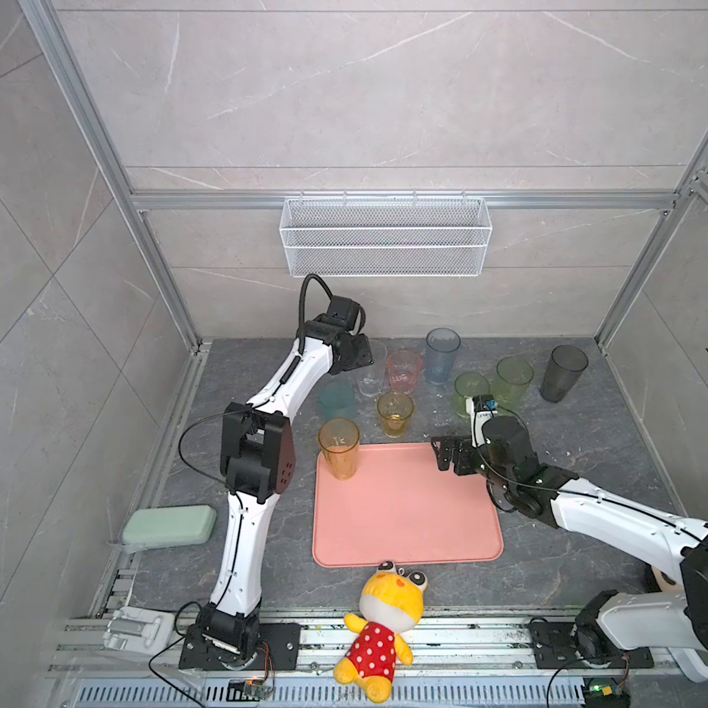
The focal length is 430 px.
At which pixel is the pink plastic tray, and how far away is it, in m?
(397, 499), 0.927 m
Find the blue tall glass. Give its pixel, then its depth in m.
(442, 347), 1.034 m
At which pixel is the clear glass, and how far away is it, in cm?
(369, 387), 109.4 cm
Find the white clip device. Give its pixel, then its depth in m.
(140, 630), 0.749 m
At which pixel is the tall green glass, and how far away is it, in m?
(513, 377), 0.998 m
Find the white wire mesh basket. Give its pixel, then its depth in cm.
(315, 246), 95.8 cm
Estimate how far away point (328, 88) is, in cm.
78.9
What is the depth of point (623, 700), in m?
0.714
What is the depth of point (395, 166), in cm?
89.6
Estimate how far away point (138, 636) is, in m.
0.741
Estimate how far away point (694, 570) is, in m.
0.427
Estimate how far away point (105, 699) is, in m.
0.704
